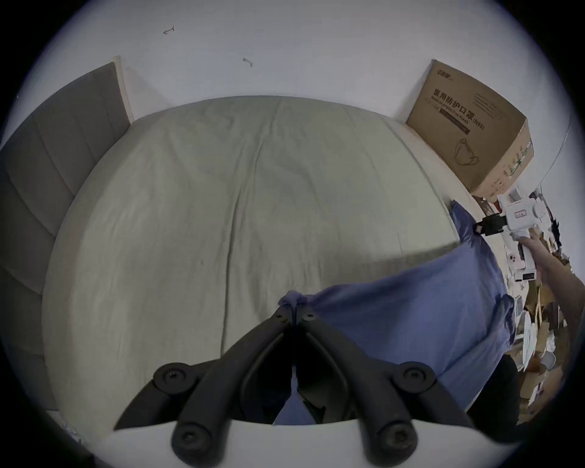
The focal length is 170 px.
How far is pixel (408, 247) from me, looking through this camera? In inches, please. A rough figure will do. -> 10
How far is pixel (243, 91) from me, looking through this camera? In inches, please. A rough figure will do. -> 22
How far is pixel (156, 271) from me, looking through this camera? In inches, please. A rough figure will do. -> 7
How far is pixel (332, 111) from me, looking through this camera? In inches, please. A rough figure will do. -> 22
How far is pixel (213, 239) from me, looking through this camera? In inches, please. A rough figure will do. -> 9
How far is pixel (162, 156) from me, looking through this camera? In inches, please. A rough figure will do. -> 12
